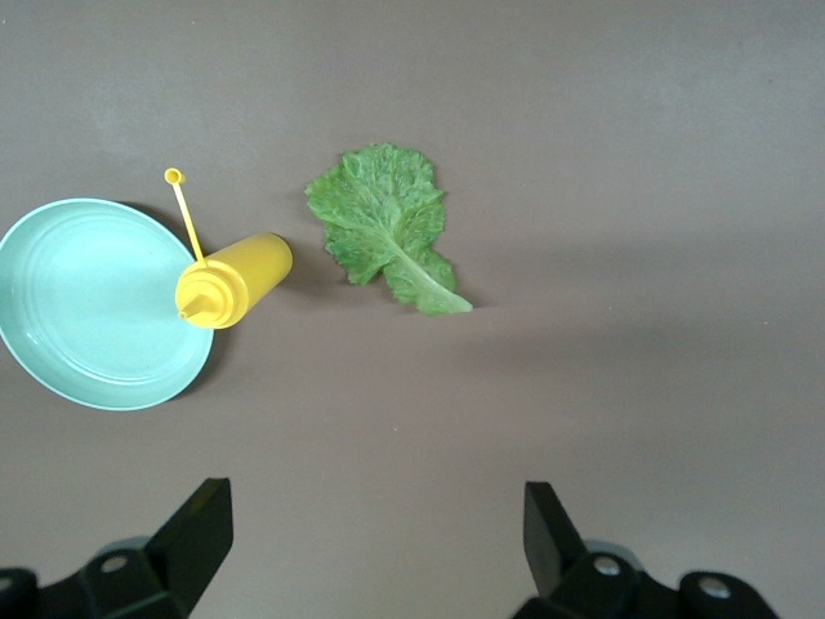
* **TCP lateral offset to the yellow squeeze bottle near 236,280:** 0.106 metres left.
* **TCP lateral offset to the mint-green plate near 90,303:** 0.292 metres left.
* **Up or down in image to aim the fingers at the mint-green plate near 90,303:** Up.
* **in-hand camera vertical offset from the tool axis to the yellow squeeze bottle near 236,280:** 0.061 metres up.
